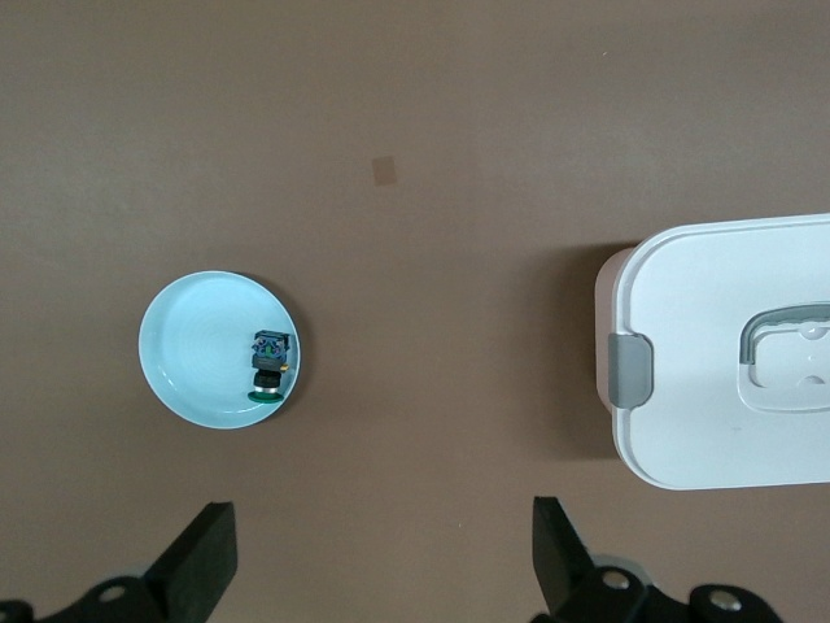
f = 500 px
Hey, how wide's the light blue plate (cm)?
18.4 centimeters

From this vantage point, how far off is the white lidded box (cm)?
42.6 centimeters

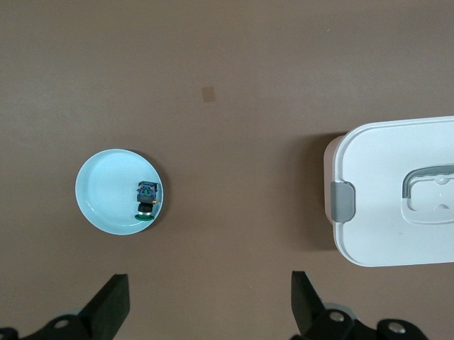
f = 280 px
Hey, how wide's the blue plate (cm)?
18.3 centimeters

From this vantage point, how far off is the box (cm)?
42.6 centimeters

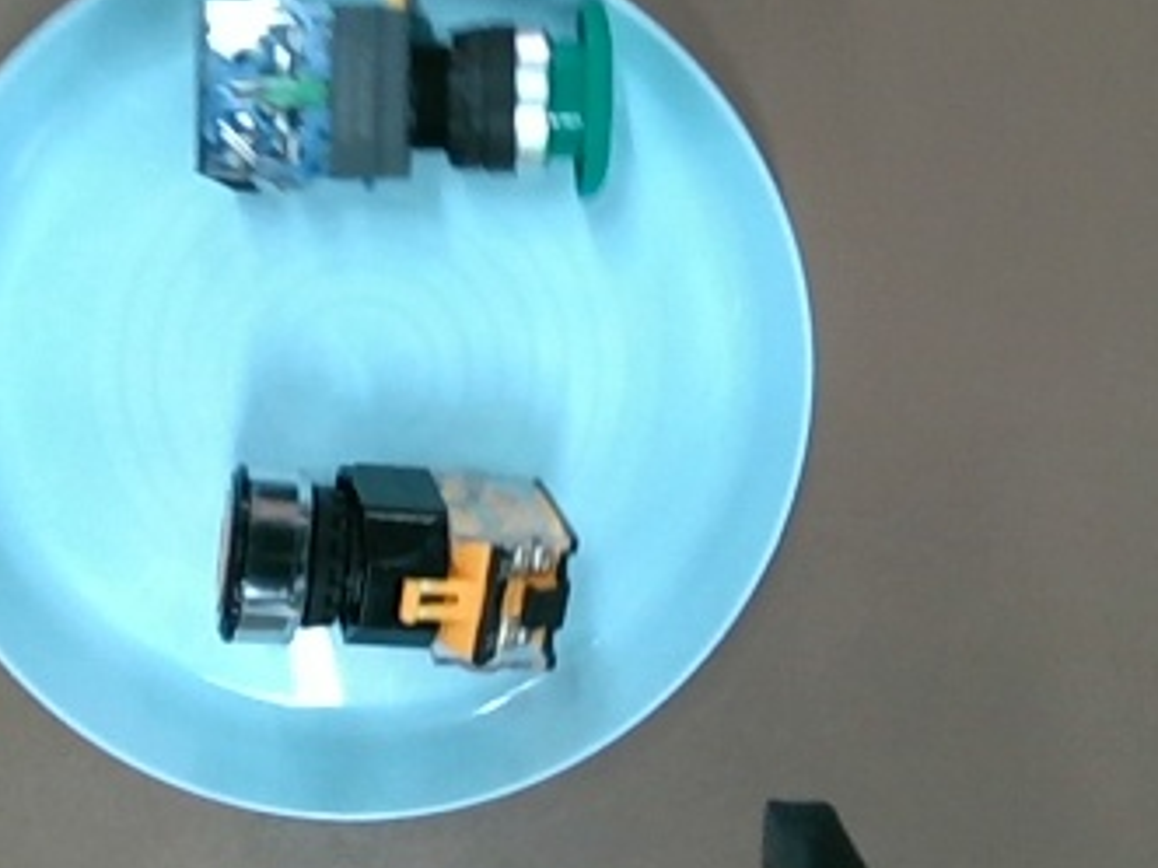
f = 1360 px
Hey, how wide's the plate (cm)?
18.2 centimeters

From this vantage point, how far off is the orange switch (cm)?
25.5 centimeters

